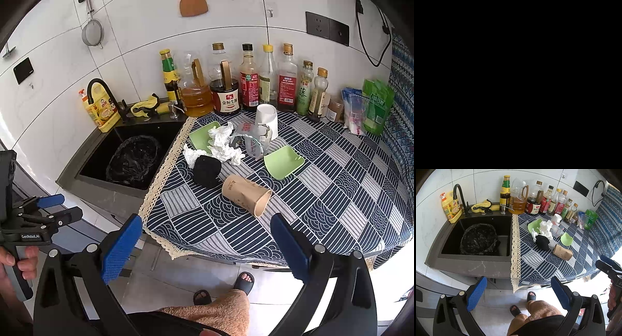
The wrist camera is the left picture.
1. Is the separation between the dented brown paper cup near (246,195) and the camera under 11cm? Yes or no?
No.
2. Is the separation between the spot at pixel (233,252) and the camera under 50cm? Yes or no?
Yes.
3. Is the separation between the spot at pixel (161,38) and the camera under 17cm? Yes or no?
No.
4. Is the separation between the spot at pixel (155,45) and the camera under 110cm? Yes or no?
Yes.
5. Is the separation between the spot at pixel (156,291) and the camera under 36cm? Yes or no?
No.
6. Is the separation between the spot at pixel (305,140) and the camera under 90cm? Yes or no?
Yes.
